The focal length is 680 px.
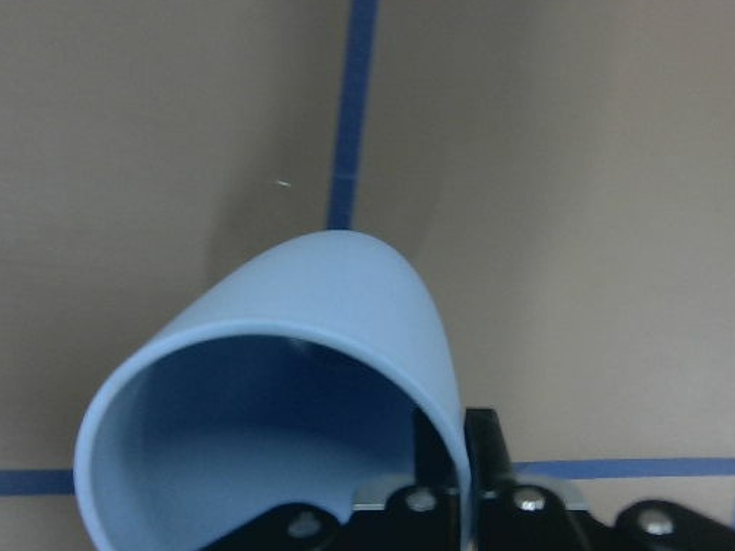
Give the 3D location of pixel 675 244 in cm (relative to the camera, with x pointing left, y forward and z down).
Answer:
(-14.2, 30.7, -1.4)

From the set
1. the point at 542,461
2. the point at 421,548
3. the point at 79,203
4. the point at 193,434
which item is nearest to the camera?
the point at 421,548

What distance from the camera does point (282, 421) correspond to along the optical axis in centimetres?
21.4

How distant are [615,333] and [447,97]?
136mm

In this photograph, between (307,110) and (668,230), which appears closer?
(307,110)

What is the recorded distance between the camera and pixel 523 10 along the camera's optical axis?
259 millimetres

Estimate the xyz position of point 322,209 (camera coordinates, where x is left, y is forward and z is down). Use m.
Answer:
(0.017, 0.256, -0.024)

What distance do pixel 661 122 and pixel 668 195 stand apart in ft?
0.108

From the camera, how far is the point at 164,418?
6.89 inches

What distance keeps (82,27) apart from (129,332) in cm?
10.2

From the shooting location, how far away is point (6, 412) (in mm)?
243

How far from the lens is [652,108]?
0.286m

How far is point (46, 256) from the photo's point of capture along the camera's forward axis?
0.234 metres

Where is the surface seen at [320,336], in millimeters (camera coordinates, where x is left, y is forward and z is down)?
(9, 131, 12)

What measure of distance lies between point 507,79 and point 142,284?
0.156 meters

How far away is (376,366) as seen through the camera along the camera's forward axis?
0.429 feet

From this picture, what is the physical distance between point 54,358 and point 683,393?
281 millimetres

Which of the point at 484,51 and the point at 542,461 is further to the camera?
the point at 542,461

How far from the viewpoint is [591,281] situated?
299 millimetres

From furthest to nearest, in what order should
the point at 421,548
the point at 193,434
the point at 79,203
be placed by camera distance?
the point at 79,203, the point at 193,434, the point at 421,548

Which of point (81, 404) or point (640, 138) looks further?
point (640, 138)

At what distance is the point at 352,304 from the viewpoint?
0.491ft

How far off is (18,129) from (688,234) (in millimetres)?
273
